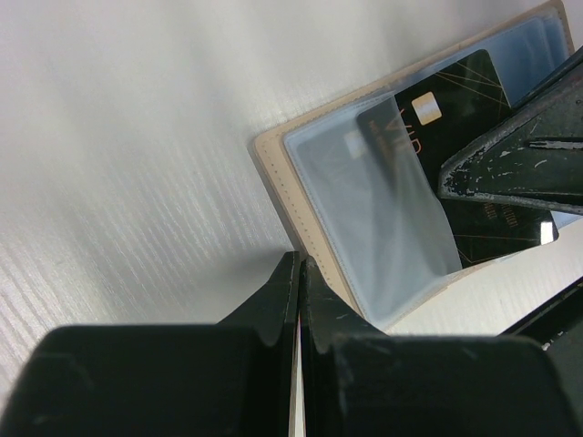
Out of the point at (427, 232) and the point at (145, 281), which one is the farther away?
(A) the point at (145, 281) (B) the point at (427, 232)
(B)
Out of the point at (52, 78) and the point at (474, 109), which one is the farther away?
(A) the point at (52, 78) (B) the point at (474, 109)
(B)
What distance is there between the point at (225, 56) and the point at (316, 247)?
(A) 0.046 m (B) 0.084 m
(B)
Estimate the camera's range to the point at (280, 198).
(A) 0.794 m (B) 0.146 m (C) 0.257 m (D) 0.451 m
(B)
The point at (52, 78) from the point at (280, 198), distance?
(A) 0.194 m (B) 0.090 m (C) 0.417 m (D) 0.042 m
(B)
